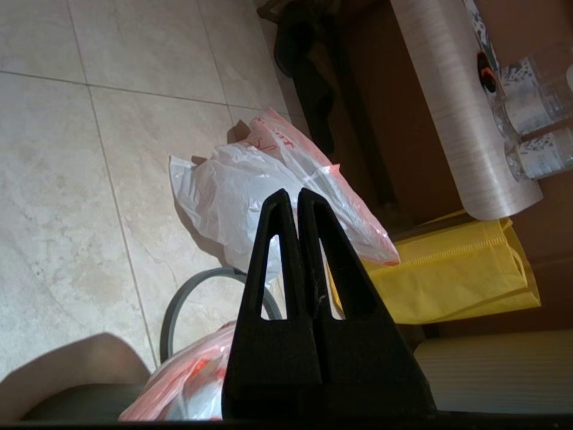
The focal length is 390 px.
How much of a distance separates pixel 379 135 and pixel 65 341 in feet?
3.367

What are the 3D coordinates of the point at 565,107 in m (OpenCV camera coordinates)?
(0.505, -0.194, 0.738)

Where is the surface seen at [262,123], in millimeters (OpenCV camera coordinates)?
(-46, -172, 733)

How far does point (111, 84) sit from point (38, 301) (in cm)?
36.5

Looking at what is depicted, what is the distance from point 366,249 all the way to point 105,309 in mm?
425

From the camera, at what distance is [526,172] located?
741 millimetres

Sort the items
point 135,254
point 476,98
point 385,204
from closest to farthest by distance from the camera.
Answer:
point 135,254 < point 476,98 < point 385,204

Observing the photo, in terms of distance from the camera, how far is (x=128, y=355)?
1.671ft

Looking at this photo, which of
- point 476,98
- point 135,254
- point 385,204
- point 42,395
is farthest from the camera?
point 385,204

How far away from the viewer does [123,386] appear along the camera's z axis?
0.472 metres

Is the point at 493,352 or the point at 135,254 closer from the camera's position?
the point at 135,254

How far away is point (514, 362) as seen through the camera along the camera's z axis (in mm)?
750

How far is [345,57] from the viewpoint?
1.253m

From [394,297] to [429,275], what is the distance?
9.1 cm

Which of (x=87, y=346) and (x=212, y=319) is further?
(x=212, y=319)

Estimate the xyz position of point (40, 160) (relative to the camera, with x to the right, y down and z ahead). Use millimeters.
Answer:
(-333, -73, 501)

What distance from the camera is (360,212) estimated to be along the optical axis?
661 mm

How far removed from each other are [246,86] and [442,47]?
0.409 m

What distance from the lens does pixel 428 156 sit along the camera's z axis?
1136 millimetres

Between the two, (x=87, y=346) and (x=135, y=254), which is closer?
(x=87, y=346)

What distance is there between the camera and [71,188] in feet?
1.711

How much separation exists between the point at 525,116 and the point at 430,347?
50.7cm

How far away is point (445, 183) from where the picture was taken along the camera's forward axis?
43.87 inches
